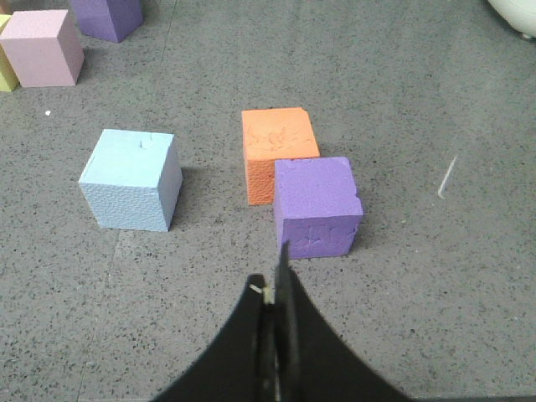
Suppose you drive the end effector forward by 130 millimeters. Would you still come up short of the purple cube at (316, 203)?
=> yes
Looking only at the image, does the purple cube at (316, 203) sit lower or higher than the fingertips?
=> higher
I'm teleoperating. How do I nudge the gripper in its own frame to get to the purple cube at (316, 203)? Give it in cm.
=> right 3.4 centimeters, down 4.4 centimeters, forward 18.4 centimeters
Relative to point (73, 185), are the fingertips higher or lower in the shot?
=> lower
